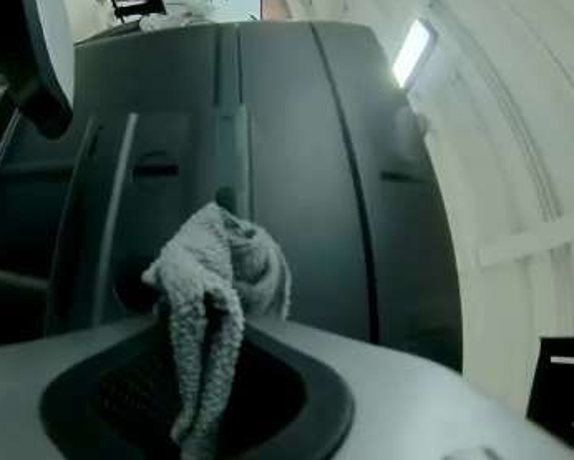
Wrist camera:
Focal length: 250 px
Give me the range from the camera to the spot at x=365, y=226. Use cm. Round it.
24 centimeters.

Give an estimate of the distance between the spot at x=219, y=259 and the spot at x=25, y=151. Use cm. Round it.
33 centimeters.

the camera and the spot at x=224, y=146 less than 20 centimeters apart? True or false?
True.

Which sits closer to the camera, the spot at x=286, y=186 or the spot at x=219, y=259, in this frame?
The spot at x=219, y=259.

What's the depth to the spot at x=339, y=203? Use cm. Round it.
24 centimeters.

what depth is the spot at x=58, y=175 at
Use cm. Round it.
20 centimeters.

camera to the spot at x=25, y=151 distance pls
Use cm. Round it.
19 centimeters.

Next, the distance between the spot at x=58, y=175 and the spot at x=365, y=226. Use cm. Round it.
33 centimeters.

